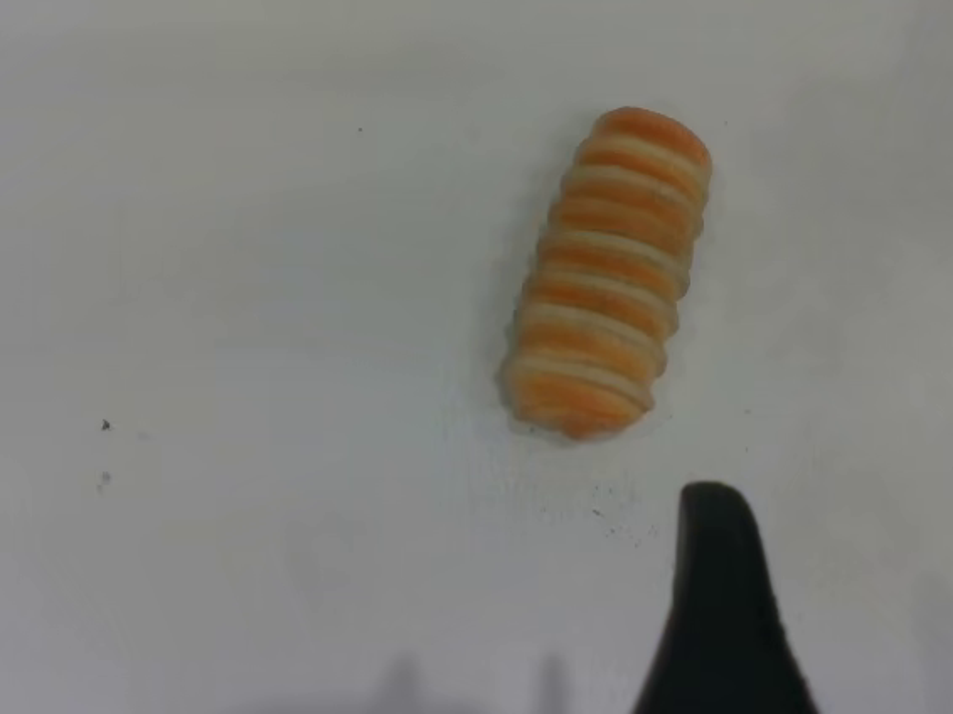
1. Does a 5 inches opening suffice to grasp the bread near <610, 268> across its width?
yes
2. Find the depth of the bread near <610, 268>. Roughly is fine. Write numbers in words.
sixteen inches
